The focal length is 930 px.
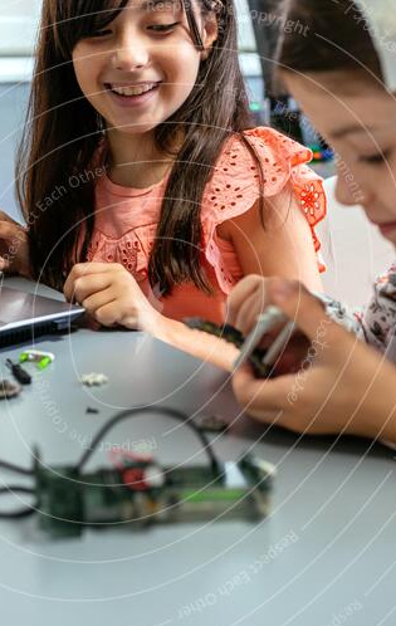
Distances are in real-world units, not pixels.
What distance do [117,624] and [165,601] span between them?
0.02 metres

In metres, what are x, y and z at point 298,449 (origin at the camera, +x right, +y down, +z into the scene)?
(0.04, 0.05, 0.37)

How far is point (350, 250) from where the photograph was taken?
1.27ft

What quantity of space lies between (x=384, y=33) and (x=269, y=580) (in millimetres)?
198

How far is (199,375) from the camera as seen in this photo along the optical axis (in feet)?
1.32

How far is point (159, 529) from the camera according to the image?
0.33m

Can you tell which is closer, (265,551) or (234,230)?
(265,551)

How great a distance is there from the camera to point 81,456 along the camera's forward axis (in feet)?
1.23

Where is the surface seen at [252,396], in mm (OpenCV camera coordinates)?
(22, 34, 381)

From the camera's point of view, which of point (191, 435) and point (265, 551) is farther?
point (191, 435)

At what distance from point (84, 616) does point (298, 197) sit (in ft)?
0.70

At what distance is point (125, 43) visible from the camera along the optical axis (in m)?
0.43

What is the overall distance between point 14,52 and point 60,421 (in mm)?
226

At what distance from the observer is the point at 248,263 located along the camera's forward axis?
40 centimetres

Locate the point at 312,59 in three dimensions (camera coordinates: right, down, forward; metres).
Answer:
(0.04, -0.10, 0.37)

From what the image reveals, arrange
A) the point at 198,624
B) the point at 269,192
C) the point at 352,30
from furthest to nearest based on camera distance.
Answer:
the point at 269,192
the point at 352,30
the point at 198,624

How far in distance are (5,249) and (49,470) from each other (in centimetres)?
18

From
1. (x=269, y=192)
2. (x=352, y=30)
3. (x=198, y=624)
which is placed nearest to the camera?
(x=198, y=624)

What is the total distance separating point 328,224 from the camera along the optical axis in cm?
39

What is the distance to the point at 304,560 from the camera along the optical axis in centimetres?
31

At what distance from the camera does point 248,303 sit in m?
0.39

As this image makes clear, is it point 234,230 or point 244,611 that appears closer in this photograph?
point 244,611
